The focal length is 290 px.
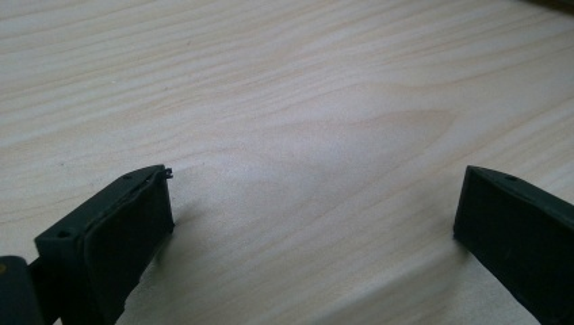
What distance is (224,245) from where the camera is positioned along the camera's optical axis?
0.312 feet

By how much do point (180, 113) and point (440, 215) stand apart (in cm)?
10.4

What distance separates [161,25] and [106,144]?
66 millimetres

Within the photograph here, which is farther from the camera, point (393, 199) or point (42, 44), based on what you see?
point (42, 44)

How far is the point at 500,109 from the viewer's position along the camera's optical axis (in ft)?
0.390

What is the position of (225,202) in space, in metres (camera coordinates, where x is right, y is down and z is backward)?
(-0.021, 0.014, -0.101)

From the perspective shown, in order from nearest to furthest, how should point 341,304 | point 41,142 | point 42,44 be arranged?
point 341,304, point 41,142, point 42,44

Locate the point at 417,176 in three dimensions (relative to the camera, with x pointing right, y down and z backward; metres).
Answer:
(0.047, 0.005, -0.106)

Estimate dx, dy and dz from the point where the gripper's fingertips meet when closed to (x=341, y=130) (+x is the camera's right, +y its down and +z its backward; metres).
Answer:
(0.012, -0.020, -0.001)

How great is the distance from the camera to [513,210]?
65mm

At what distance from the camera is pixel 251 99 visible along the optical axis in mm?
121

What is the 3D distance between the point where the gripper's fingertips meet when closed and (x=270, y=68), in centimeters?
5.3

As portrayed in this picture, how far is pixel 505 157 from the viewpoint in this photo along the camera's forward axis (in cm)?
10.9

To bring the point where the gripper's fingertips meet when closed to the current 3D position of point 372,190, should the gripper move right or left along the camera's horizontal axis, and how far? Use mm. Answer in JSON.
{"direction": "right", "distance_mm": 21}

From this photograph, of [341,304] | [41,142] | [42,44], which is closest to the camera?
[341,304]

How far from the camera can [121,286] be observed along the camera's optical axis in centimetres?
6.5

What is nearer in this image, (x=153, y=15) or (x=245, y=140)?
(x=245, y=140)

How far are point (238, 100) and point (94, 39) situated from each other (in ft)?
0.258

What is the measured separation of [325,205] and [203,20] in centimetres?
10.7

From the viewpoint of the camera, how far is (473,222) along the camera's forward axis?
0.255ft

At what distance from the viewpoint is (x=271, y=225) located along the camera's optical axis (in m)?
0.098

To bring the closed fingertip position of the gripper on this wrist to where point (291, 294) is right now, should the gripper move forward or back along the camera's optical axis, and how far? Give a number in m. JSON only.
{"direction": "back", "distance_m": 0.025}

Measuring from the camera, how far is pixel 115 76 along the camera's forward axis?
0.414 feet

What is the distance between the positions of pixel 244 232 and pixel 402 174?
0.196 feet

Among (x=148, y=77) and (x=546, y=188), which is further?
(x=148, y=77)

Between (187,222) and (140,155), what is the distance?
33 mm

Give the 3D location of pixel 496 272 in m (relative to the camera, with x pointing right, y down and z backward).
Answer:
(0.051, 0.027, -0.071)
